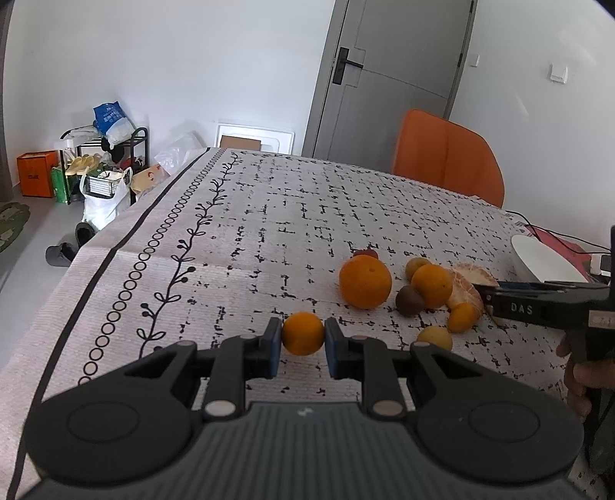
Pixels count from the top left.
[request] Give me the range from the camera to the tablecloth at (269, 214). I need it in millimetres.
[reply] Around 310 millimetres.
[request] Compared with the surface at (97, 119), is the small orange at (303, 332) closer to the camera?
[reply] Yes.
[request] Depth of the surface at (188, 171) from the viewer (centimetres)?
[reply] Around 37.7 centimetres.
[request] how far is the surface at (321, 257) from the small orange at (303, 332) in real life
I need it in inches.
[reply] Around 5.3 inches.
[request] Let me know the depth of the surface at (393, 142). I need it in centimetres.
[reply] Around 165.0 centimetres.
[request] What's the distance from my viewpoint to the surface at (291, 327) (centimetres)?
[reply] Around 14.0 centimetres.
